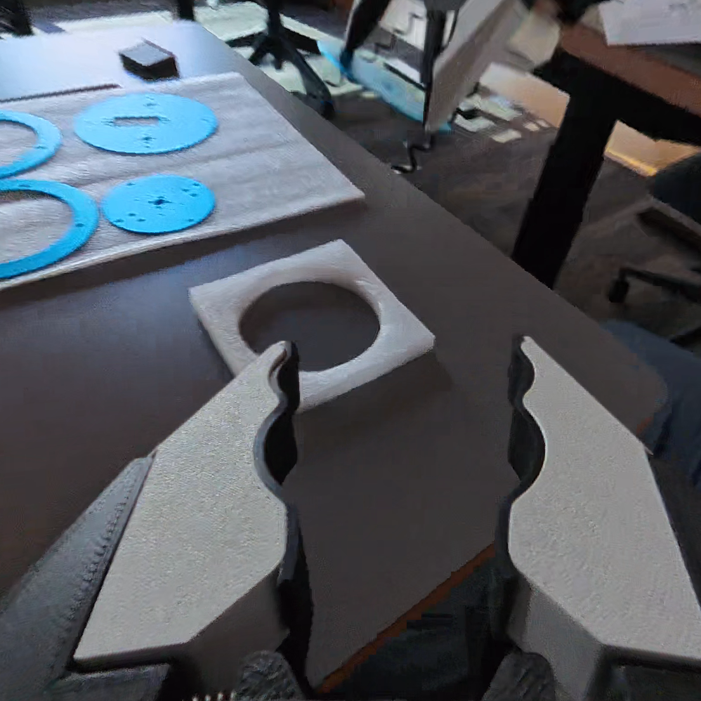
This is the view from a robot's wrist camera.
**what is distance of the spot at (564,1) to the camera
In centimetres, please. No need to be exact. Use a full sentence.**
From the viewpoint of this photo, the spot at (564,1) is 23 cm away.

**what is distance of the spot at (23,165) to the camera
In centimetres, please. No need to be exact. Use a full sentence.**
From the viewpoint of this photo, the spot at (23,165) is 46 cm away.

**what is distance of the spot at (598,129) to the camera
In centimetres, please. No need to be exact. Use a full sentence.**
From the viewpoint of this photo, the spot at (598,129) is 70 cm away.

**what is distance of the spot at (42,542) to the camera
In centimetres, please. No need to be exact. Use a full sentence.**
From the viewpoint of this photo, the spot at (42,542) is 24 cm away.

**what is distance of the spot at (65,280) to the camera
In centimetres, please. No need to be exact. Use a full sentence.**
From the viewpoint of this photo, the spot at (65,280) is 37 cm away.

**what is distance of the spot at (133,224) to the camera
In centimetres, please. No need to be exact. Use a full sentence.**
From the viewpoint of this photo, the spot at (133,224) is 41 cm away.

